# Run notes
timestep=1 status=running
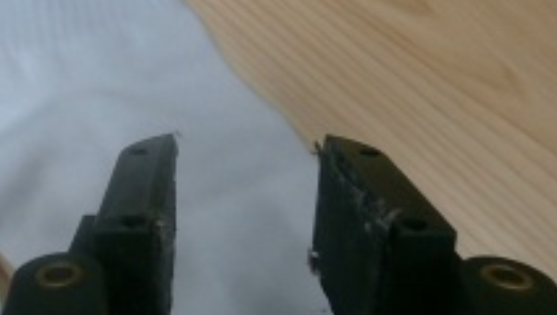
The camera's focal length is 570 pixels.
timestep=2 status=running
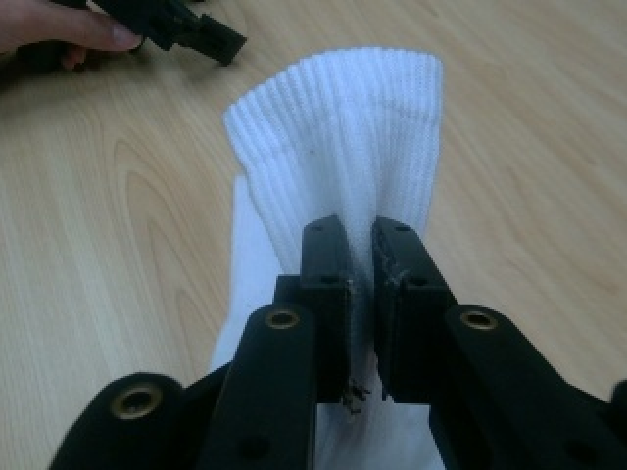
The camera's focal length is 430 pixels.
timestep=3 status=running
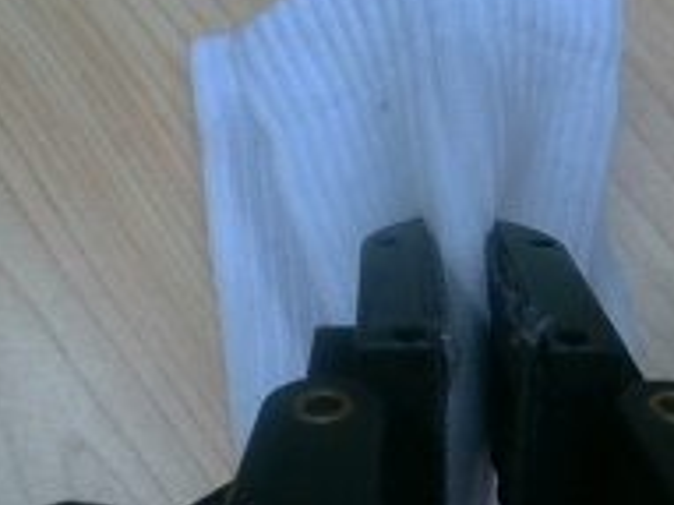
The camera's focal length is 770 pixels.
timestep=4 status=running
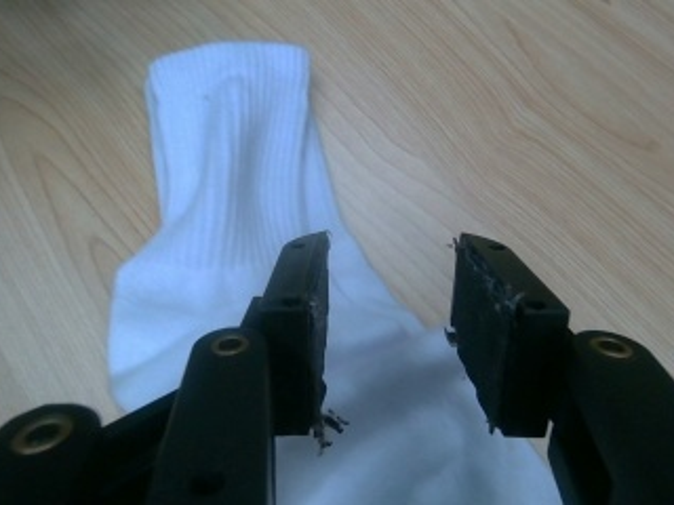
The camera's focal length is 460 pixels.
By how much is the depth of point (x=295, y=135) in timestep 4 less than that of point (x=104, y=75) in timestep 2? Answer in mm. 110 mm.
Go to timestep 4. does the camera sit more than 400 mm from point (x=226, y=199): No.
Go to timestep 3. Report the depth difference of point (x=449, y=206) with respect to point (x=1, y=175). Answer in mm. -36 mm.
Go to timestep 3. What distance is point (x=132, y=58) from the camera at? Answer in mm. 157 mm.
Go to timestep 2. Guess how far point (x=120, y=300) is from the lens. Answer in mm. 231 mm.
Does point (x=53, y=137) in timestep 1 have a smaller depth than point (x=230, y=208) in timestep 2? Yes.
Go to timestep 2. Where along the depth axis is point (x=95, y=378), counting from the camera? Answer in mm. 212 mm.
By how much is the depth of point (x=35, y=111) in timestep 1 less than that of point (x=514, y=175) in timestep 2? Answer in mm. 134 mm.
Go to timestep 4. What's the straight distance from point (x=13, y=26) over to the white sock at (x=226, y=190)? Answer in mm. 153 mm.
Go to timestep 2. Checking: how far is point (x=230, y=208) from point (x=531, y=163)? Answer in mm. 206 mm.
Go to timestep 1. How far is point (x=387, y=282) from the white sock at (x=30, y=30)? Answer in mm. 128 mm.
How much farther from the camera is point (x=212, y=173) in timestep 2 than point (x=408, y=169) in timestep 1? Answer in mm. 100 mm.
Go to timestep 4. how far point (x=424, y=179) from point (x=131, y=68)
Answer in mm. 148 mm.
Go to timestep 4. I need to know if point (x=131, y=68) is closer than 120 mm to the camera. No.
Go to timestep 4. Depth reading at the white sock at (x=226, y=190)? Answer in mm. 178 mm.
